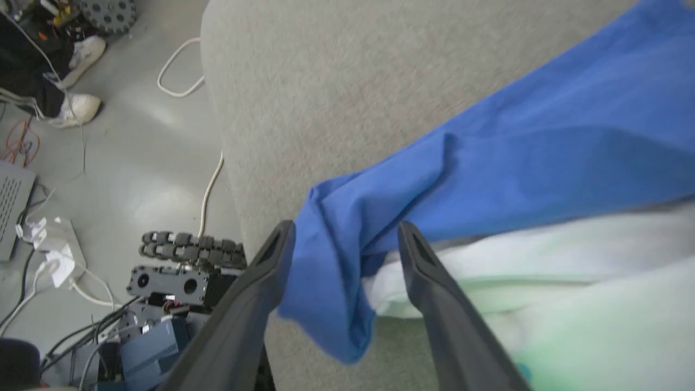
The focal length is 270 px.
farther from viewpoint pixel 589,372 vs pixel 510,107	Pixel 510,107
greater camera distance (pixel 510,152, pixel 405,35)	Pixel 405,35
the soft garment at pixel 543,136 distance to camera	4.9 inches
